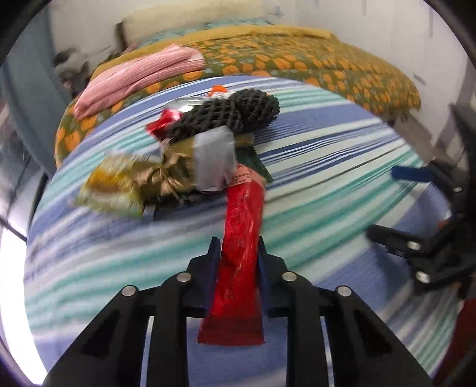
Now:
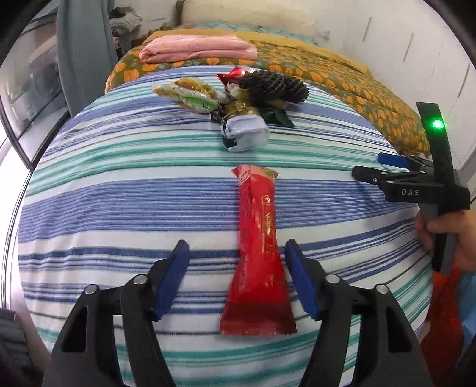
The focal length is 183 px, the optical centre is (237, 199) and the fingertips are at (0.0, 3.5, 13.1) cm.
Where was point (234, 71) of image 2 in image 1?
[164, 117]
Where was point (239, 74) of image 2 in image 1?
[169, 120]
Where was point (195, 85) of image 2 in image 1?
[111, 178]
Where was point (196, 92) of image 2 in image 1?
[111, 198]
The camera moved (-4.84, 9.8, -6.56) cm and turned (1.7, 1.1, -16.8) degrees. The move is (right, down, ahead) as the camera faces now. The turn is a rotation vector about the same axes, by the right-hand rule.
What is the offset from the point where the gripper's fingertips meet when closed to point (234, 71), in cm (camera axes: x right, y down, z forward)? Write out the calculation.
Match in image 1: (164, 117)
Lens distortion: too large to triangulate
Depth by eye ≈ 23.3 cm
Right of the camera ≈ -0.5 cm
Down from the camera ≈ -19.9 cm
Offset = (right, down, depth) - fingertips = (-0.5, -19.9, 23.3) - (0.0, 3.5, 13.1) = (-0.5, -23.4, 10.2) cm
Between the fingers? no
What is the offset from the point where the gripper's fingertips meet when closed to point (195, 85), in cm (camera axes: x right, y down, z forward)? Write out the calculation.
Match in image 1: (111, 178)
Lens distortion: too large to triangulate
Depth by eye ≈ 19.1 cm
Right of the camera ≈ -5.2 cm
Down from the camera ≈ -14.3 cm
Offset = (right, down, depth) - fingertips = (-5.2, -14.3, 19.1) - (0.0, 3.5, 13.1) = (-5.2, -17.8, 6.0) cm
Between the fingers? no
